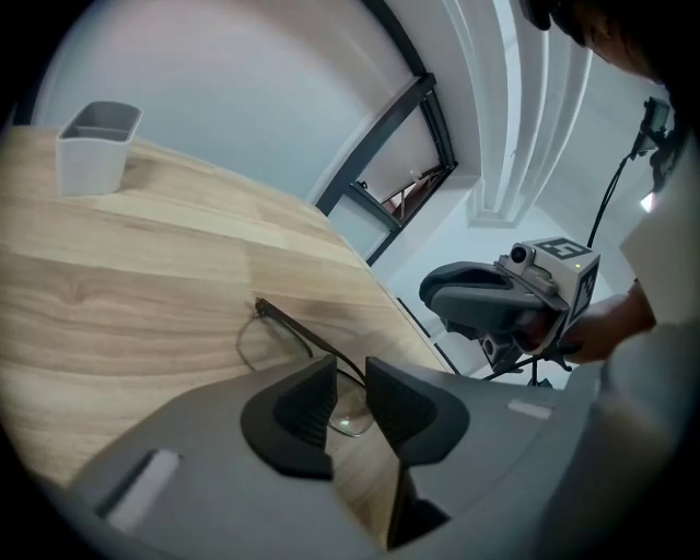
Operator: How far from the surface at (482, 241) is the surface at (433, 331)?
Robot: The surface at (433, 331) and the surface at (482, 241) sit about 1478 millimetres from each other.
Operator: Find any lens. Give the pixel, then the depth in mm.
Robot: (351, 413), 112 millimetres
